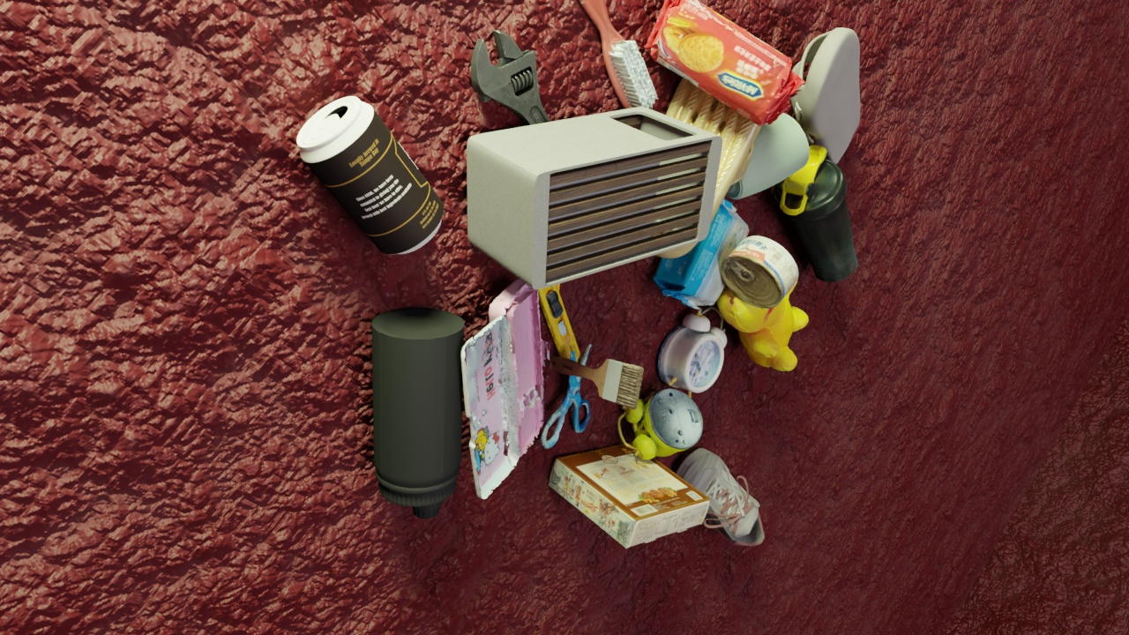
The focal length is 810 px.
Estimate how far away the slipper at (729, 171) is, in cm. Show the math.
Edges: (718, 100), (668, 258)
Physical span across the line of sight ≈ 19.5 cm
Apparent span = √((718 - 668)² + (258 - 100)²) = 166 px
Distance = focal length × physical span / apparent span = 810 × 19.5 / 166 = 95.2 cm
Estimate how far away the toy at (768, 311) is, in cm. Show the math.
Edges: (753, 235), (783, 371)
Physical span across the line of sight ≈ 19.4 cm
Apparent span = √((783 - 753)² + (371 - 235)²) = 139 px
Distance = focal length × physical span / apparent span = 810 × 19.4 / 139 = 113.1 cm
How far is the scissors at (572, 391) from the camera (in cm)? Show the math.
Edges: (589, 344), (548, 449)
Physical span across the line of sight ≈ 13.6 cm
Apparent span = √((589 - 548)² + (449 - 344)²) = 113 px
Distance = focal length × physical span / apparent span = 810 × 13.6 / 113 = 97.5 cm
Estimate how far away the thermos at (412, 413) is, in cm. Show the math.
Edges: (418, 307), (418, 516)
Physical span across the line of sight ≈ 20.5 cm
Apparent span = 516 - 307 = 209 px
Distance = focal length × physical span / apparent span = 810 × 20.5 / 209 = 79.4 cm
